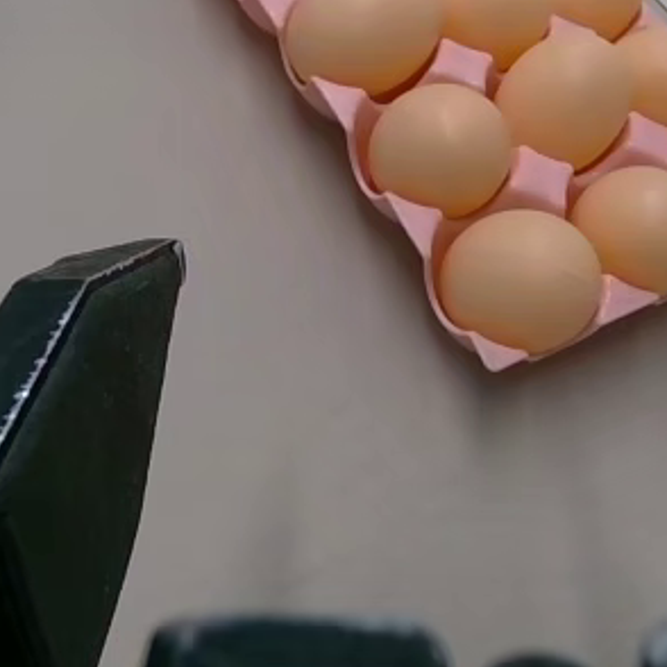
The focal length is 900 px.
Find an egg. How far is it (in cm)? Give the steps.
Location: (518, 282)
Endpoints: (445, 252), (598, 303)
Size in the image = √((598 - 445)² + (303 - 252)²) = 161 px
Actual size ≈ 4.2 cm
Distance = focal length × actual size / size in the image = 900 × 4.2 / 161 = 23.5 cm
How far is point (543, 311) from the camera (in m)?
0.226
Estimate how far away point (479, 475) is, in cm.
23.2
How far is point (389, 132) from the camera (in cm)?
25.4
